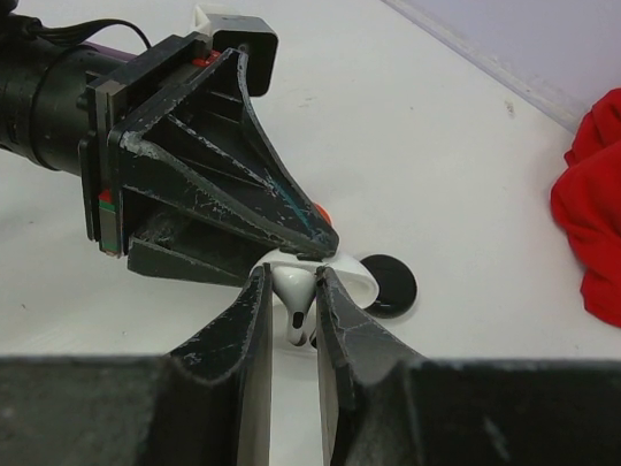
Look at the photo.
Input: Along the viewing direction, how far away is the point at x=620, y=79? I need it in cm.
Output: around 45.1 centimetres
Input: How much depth separates the point at x=424, y=144 from the point at x=439, y=58? I need it in cm.
Output: around 10.9 centimetres
Input: Please tell me whether the point at x=289, y=88 or the point at x=10, y=149 is farther from the camera.
Output: the point at x=289, y=88
Input: how far is it the point at x=289, y=88 to the point at x=620, y=79
I need it in cm.
Output: around 33.6 centimetres
Input: How far off is the point at x=465, y=165 from whoever took this picture? I need it in cm.
Output: around 44.3 centimetres
Input: Quick one: depth of the point at x=12, y=220? I need it in cm.
Output: around 31.7 centimetres
Input: What's the straight distance from the point at x=12, y=220 over to the point at x=465, y=165? I need it in cm.
Output: around 39.3 centimetres
Input: How distant is the point at x=439, y=58 from the point at x=424, y=144? I need it in cm.
Output: around 17.6 centimetres
